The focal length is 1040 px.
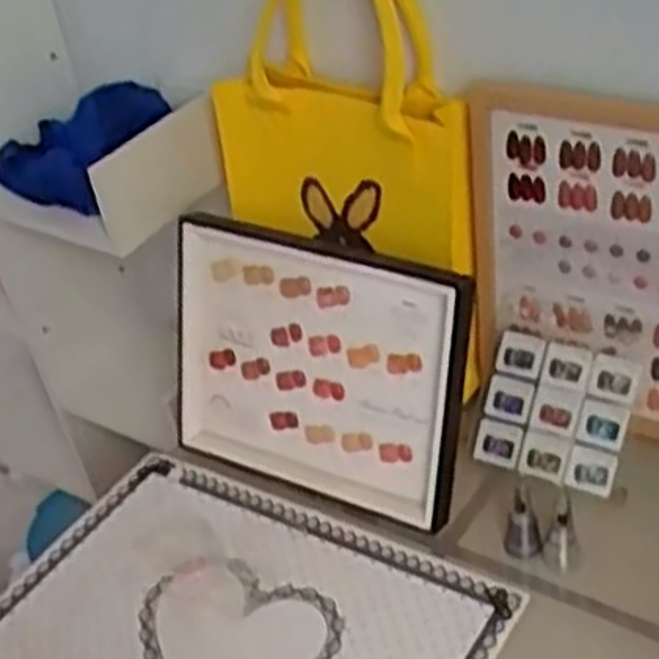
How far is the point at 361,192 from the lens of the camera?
0.911 m

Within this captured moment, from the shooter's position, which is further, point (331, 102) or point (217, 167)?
point (217, 167)

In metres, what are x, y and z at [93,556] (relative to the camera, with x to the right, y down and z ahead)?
(-0.200, 0.193, 0.895)

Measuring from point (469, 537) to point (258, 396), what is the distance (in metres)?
0.229

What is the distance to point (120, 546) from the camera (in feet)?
2.935

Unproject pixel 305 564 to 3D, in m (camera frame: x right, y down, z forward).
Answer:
(-0.020, 0.197, 0.868)

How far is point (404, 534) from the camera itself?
87.3cm

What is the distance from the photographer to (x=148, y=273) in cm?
114.1

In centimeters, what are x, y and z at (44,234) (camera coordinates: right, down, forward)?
(-29.1, -9.7, 109.1)

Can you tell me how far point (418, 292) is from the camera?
804 millimetres

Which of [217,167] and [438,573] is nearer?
[438,573]

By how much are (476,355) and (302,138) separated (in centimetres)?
25.1

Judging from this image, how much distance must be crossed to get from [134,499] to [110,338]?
0.300 m

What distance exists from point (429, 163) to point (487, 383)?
0.215 m

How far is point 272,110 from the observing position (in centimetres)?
91.8

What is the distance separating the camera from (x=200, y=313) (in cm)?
93.9

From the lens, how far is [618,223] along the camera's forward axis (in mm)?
826

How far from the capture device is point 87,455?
1.300 metres

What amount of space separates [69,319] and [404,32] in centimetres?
53.9

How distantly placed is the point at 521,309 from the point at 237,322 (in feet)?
0.827

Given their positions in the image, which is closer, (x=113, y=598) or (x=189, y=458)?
(x=113, y=598)
